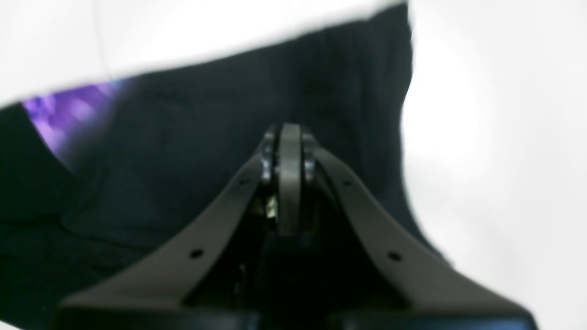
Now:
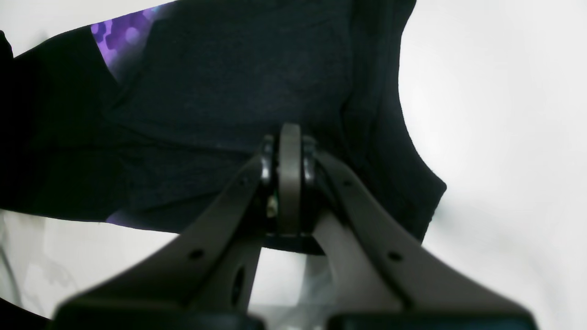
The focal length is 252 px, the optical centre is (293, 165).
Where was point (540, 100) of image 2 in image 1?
[415, 192]
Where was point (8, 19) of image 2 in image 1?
out of view
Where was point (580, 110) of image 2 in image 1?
[445, 199]
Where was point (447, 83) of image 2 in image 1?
hidden
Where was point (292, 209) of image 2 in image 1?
on the gripper
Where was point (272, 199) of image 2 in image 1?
on the gripper
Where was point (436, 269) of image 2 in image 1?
on the gripper
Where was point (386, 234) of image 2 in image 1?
on the gripper
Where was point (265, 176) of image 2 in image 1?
on the gripper
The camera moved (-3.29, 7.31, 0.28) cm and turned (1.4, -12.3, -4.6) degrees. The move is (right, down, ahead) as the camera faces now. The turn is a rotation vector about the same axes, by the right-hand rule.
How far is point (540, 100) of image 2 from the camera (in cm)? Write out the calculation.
In image 1: (415, 192)
Lens distortion: small
With the camera's turn undone = (415, 192) rotated by (-1.4, 12.3, 4.6) degrees = (488, 216)
Shift in y = 216 - 100 = 116 px
Pixels from centre = 216 - 165 = 51 px
Depth = (focal length × move down - pixels from centre × move ahead) / shift = (252 × 7.31 - 51 × 0.28) / 116 = (1842.12 - 14.28) / 116 = 1827.84 / 116 = 15.8 cm
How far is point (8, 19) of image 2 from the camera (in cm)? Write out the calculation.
In image 1: out of view, so can't triangulate
Depth by eye ≈ 26.6 cm
